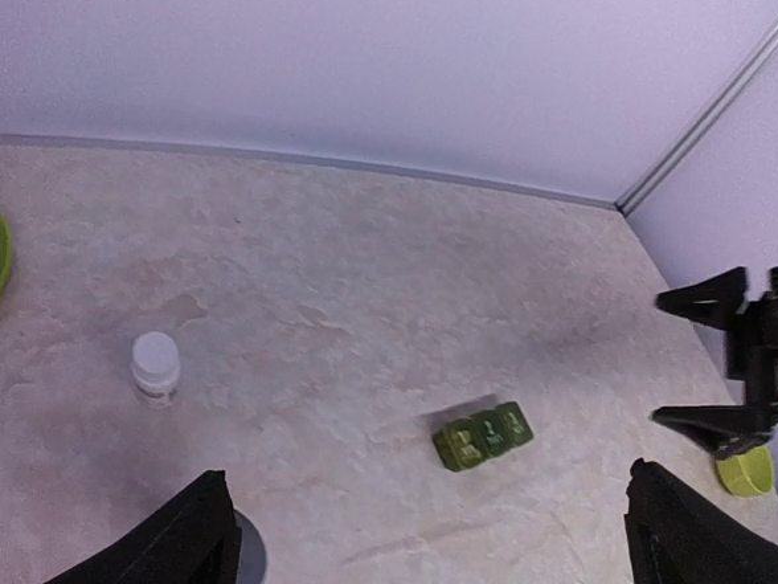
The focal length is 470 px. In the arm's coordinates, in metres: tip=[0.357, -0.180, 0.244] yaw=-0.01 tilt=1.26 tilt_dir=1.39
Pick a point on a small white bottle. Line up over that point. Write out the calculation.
Small white bottle: pixel (154, 366)
Going straight down, the gripper lands at: (266, 575)
Gap right in the image ≈ -0.096 m
Gap up in the image ≈ 0.102 m
Image right, in the arm's axes = (cos(yaw), sin(yaw)) = (cos(-0.01), sin(-0.01)) = (1.000, -0.010)
Image up, in the arm's axes = (-sin(yaw), cos(yaw)) = (0.010, 1.000)
Move = gap right × image right + gap up × image up = -0.096 × (1.000, -0.010) + 0.102 × (0.010, 1.000) = (-0.095, 0.103) m
Target = tip + move = (0.357, -0.180) + (-0.095, 0.103) = (0.262, -0.077) m
Length of the move = √((-0.095)² + 0.103²) = 0.140 m
Lined up before the move (within 0.02 m)? 0.140 ≥ 0.02, so no
